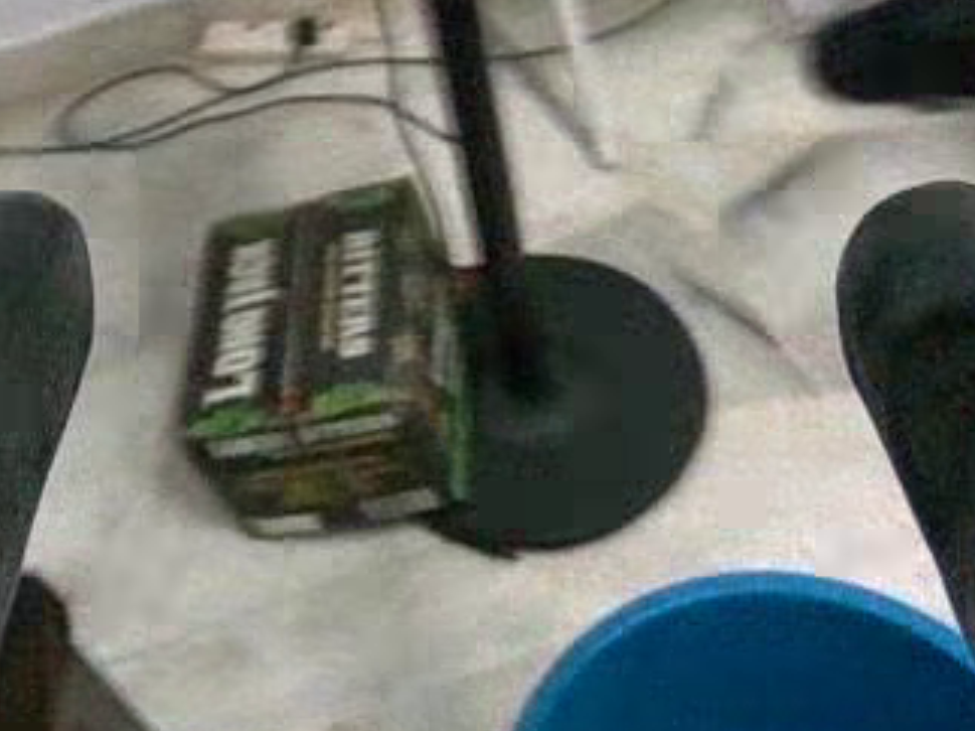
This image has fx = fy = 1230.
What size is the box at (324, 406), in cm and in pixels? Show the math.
Real size ≈ 25.3 cm
Endpoints: (295, 208), (342, 528)
Size in the image = √((342 - 295)² + (528 - 208)²) = 323 px
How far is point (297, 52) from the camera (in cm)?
137.3
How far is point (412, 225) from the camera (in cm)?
96.7
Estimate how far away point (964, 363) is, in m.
0.082
